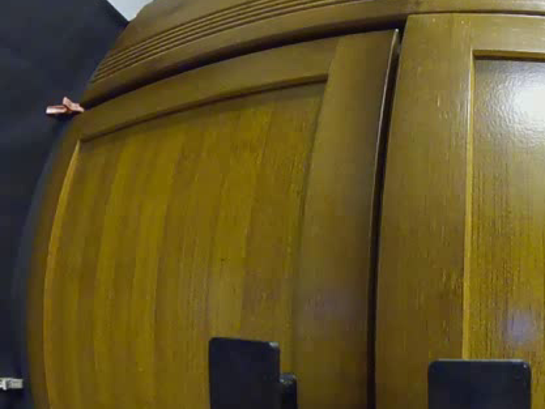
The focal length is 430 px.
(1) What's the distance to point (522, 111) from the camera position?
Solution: It's roughly 149 mm from the lens.
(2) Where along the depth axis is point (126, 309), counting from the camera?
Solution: Roughly 224 mm from the viewpoint.
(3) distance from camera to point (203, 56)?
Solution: Approximately 271 mm.
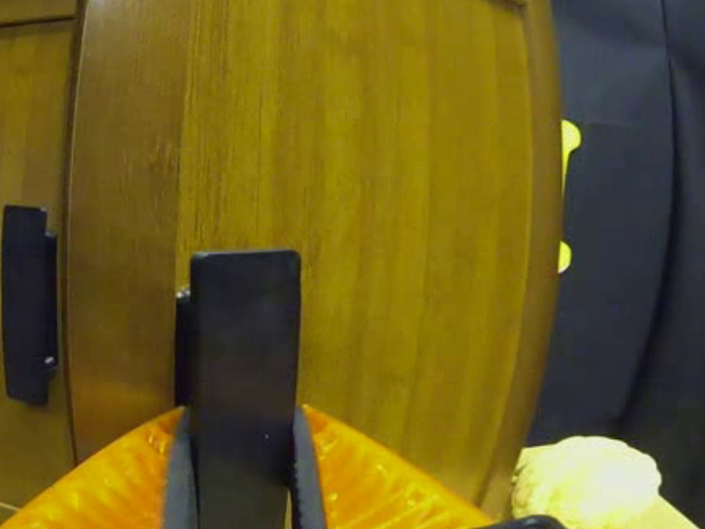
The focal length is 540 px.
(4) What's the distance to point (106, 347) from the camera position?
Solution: It's roughly 141 mm from the lens.
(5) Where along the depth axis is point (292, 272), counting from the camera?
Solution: Roughly 120 mm from the viewpoint.
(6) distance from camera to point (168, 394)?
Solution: Approximately 151 mm.
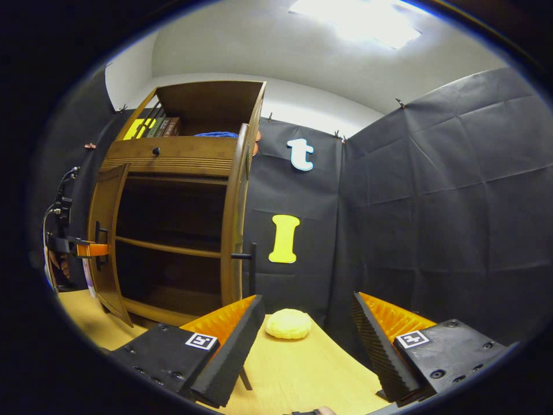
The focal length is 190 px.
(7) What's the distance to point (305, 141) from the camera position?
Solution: It's roughly 1288 mm from the lens.
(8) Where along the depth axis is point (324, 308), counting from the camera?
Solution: Roughly 1071 mm from the viewpoint.
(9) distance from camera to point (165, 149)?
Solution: Approximately 494 mm.
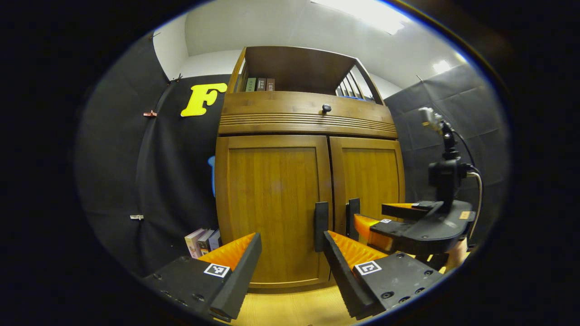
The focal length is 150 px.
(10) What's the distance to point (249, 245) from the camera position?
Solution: It's roughly 116 mm from the lens.
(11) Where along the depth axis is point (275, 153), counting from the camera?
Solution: Roughly 330 mm from the viewpoint.
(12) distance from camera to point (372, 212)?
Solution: Approximately 330 mm.
